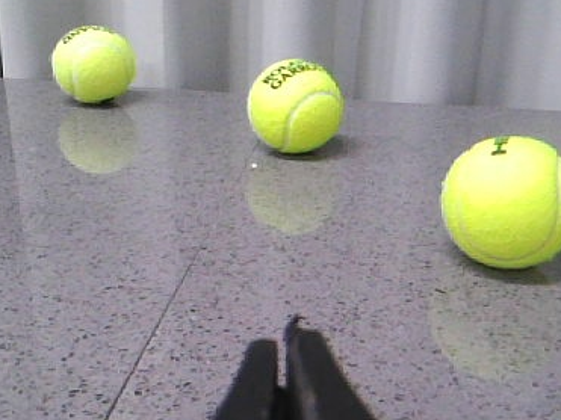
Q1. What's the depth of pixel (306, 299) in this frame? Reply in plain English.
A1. I'd estimate 34.3 cm.

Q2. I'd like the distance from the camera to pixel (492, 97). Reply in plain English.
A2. Pixel (492, 97) sits about 71.4 cm away.

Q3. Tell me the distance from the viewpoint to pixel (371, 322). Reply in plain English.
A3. 32.7 cm.

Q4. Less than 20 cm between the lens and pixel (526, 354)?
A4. no

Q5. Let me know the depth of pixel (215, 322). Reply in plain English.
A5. I'd say 32.3 cm.

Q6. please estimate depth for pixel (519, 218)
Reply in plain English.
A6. 34.6 cm from the camera.

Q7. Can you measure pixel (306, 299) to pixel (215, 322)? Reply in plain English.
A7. Somewhere around 4.5 cm.

